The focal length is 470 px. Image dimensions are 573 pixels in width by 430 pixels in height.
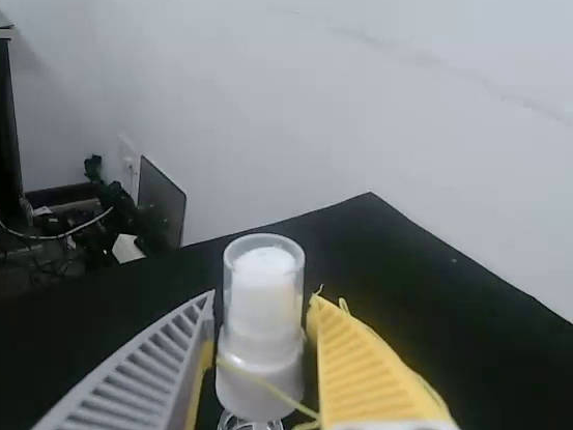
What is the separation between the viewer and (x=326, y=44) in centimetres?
66.0

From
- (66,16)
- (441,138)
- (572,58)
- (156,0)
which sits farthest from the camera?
(66,16)

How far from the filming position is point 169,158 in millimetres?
1091

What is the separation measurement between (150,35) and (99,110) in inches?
15.57

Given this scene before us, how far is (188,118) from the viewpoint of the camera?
3.230 ft

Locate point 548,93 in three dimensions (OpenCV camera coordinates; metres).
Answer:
(0.255, -0.118, 0.467)

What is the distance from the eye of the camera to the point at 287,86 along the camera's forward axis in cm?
74.2

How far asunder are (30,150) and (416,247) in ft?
3.982

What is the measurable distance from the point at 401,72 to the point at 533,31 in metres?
0.155

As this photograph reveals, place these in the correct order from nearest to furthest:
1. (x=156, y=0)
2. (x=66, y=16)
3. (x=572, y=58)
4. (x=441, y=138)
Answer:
(x=572, y=58) < (x=441, y=138) < (x=156, y=0) < (x=66, y=16)

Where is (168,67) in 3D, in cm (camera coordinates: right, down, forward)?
(-24.9, -31.0, 98.3)

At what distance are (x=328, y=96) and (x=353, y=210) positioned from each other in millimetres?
171

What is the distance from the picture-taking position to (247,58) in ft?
2.616

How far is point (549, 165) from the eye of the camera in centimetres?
48.7

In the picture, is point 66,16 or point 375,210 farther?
point 66,16

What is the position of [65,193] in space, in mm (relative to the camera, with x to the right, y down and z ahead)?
(-712, -70, 1500)

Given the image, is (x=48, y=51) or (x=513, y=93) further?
(x=48, y=51)

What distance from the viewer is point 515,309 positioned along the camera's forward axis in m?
0.578

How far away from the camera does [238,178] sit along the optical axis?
0.914 meters

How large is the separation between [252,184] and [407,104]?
1.234ft

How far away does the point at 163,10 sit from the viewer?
0.936 meters

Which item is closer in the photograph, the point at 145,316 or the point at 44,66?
the point at 145,316

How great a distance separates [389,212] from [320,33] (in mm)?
278
